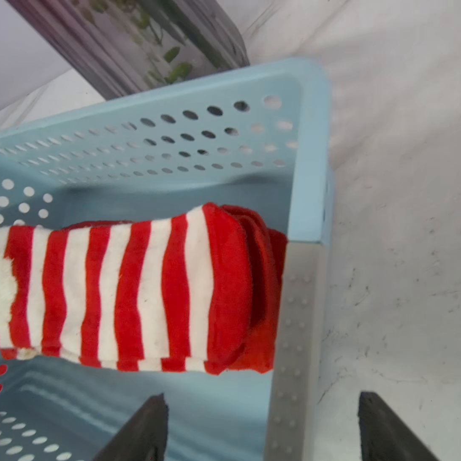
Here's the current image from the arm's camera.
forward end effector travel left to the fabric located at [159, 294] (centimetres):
6
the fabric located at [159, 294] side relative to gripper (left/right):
left
